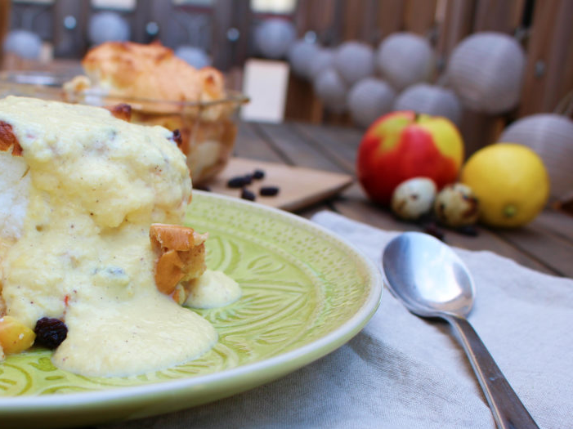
Q1. Give me the width of the spoon bowl at (427,275), please. Roughly is fine.
A1. roughly 3 cm

Q2. Depth of the spoon bowl at (427,275) from the viewer? Roughly is fine.
A2. roughly 47 cm

Q3. Can I get the width of the lemon? Roughly is fine.
A3. roughly 5 cm

Q4. Width across the red and yellow apple, please. Roughly is fine.
A4. roughly 7 cm

Q5. If you stretched a string from the lemon at (507,184) straight to the spoon bowl at (427,275), how long would it be? Roughly is fine.
A5. roughly 17 cm

